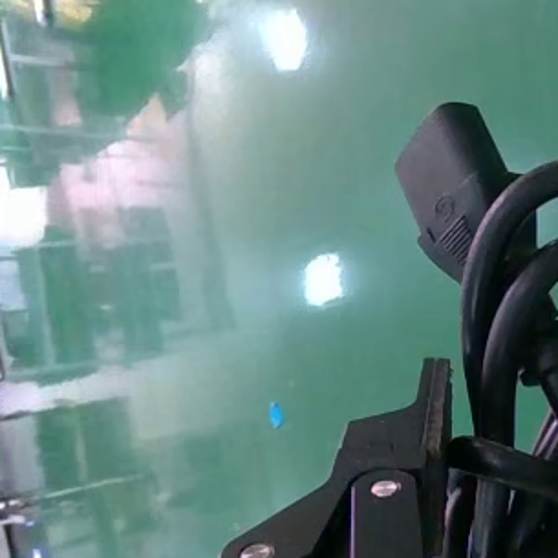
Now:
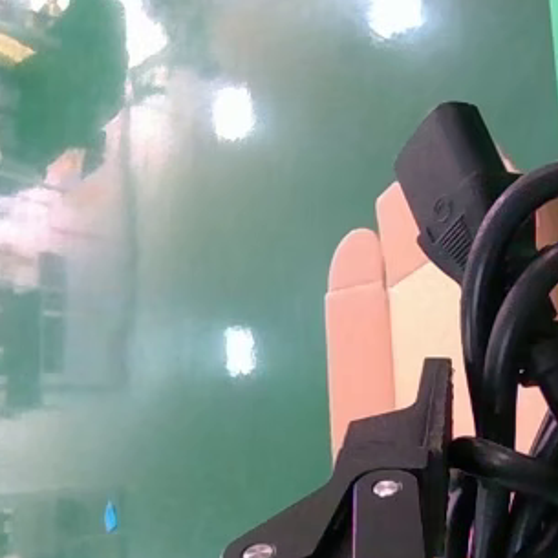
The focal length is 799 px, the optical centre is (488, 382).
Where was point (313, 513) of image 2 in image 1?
on the gripper
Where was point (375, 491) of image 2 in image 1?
on the gripper
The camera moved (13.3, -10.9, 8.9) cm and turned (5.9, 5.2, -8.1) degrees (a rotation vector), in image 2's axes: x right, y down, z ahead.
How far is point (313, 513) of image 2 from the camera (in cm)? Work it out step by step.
Match in image 1: it moves with the camera, so can't triangulate
Estimated depth ≈ 11.8 cm
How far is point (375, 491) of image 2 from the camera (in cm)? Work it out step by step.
Match in image 1: it moves with the camera, so can't triangulate
Estimated depth ≈ 12.0 cm
